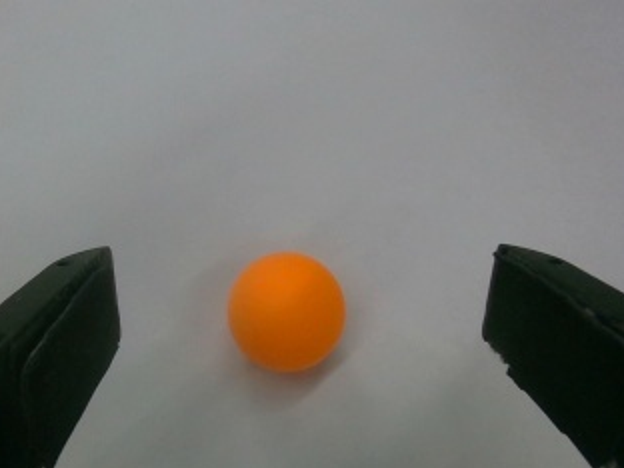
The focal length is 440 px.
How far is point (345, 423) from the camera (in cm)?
15.2
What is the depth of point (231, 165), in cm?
20.5
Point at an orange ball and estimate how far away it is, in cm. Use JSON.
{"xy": [287, 311], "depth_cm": 13.4}
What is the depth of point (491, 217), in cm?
19.8
